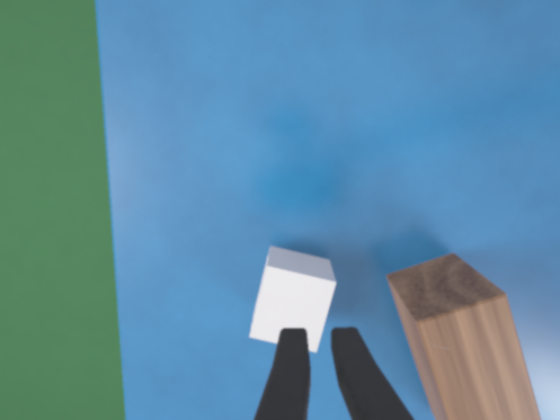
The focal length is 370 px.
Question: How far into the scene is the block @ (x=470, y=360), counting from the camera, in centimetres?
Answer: 16.7 centimetres

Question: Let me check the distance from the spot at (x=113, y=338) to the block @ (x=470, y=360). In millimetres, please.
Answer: 1132 millimetres

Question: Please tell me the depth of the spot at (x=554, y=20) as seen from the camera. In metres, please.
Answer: 0.182 metres

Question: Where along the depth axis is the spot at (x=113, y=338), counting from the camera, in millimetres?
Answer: 1095 millimetres

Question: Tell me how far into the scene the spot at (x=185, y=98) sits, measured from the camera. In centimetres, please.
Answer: 19.6 centimetres

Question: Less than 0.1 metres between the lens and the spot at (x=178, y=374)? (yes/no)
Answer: No

